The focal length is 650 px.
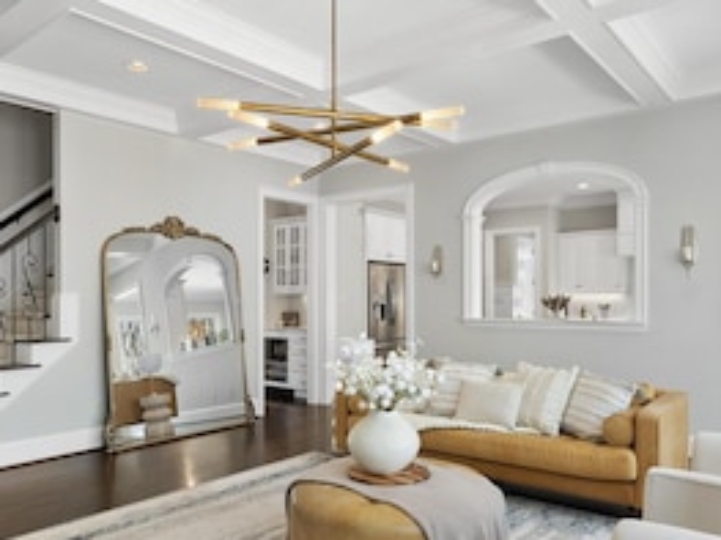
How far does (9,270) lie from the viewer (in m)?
5.98

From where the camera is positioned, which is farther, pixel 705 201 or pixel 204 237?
pixel 204 237

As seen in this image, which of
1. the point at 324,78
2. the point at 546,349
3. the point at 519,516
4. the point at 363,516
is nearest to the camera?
the point at 363,516

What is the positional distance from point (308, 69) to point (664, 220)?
3.00 m

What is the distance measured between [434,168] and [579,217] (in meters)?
3.97

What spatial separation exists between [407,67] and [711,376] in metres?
3.24

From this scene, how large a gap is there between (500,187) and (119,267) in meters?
3.55

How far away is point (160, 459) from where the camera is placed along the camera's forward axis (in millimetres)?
5077

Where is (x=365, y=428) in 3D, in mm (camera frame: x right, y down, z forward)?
(20, 748, 2999)

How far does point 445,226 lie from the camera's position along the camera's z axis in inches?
254

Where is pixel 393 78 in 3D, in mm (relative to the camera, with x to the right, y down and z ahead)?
(212, -1278, 4475)

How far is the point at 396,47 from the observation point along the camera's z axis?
4.26 meters

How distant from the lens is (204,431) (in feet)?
19.8

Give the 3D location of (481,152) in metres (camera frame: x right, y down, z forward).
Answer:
(1.13, -1.09, 6.25)

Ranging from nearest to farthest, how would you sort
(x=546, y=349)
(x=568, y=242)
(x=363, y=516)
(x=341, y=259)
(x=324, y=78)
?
(x=363, y=516)
(x=324, y=78)
(x=546, y=349)
(x=341, y=259)
(x=568, y=242)

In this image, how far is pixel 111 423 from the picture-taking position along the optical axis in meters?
5.43

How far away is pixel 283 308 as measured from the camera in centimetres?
866

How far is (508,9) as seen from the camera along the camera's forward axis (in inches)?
146

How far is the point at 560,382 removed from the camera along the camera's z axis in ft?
13.7

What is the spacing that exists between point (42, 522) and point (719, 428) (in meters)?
4.65

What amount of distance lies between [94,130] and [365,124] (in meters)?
3.17

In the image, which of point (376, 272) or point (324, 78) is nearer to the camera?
point (324, 78)

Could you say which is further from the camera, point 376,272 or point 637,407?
point 376,272
